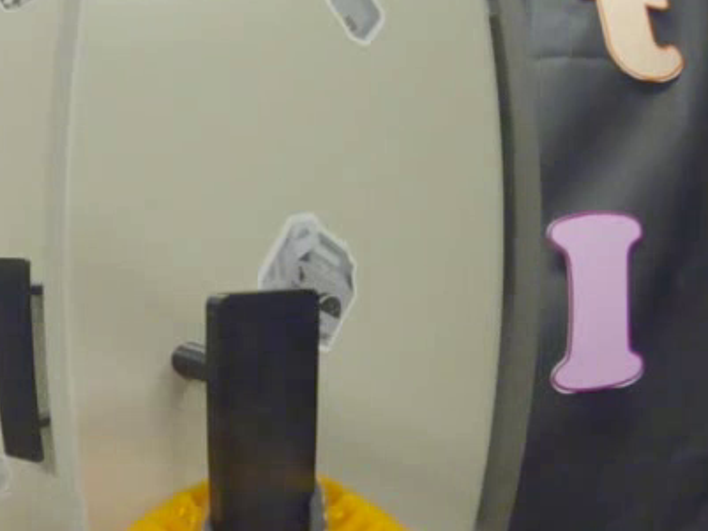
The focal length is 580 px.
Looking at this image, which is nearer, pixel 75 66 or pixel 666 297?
pixel 75 66

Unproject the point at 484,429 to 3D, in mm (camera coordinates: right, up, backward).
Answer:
(79, -107, -312)

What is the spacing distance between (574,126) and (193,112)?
0.843 meters

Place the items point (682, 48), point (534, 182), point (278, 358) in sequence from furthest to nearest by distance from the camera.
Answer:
point (682, 48) > point (534, 182) > point (278, 358)

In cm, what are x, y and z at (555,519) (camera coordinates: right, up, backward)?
(37.6, -50.4, -87.3)

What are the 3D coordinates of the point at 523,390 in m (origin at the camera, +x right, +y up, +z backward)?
(0.101, -0.082, -0.314)

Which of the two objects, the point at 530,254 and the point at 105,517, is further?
the point at 530,254

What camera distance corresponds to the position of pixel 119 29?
14.4 centimetres

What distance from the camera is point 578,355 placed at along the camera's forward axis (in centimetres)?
86.0

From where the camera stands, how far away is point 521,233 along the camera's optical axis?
30.8 centimetres

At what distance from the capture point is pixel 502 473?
1.041 feet

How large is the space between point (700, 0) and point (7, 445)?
4.215ft

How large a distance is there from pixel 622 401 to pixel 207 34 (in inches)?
36.54

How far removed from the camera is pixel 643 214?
85.3 centimetres

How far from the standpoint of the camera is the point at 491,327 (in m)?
0.307

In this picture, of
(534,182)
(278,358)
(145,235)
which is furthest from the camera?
(534,182)

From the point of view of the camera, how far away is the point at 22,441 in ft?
0.970

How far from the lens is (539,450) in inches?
34.26

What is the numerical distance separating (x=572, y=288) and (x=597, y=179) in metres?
0.204

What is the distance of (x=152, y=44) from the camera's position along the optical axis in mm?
150

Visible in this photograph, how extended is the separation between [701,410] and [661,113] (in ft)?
1.911

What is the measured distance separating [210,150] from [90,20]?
5.9 cm

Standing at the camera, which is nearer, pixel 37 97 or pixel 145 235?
pixel 145 235
